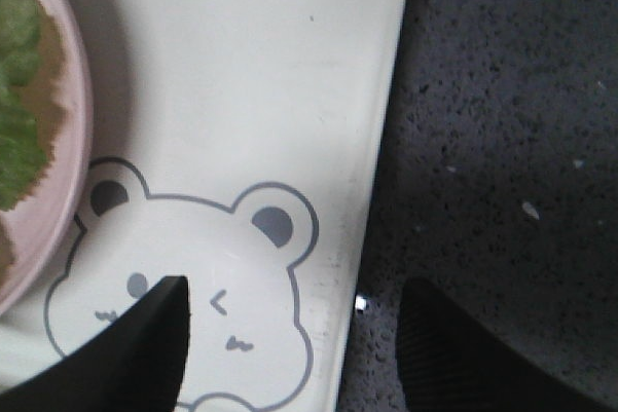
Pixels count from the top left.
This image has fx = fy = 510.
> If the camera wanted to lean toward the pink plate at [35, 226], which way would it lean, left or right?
Left
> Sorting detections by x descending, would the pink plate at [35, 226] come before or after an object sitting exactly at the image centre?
After
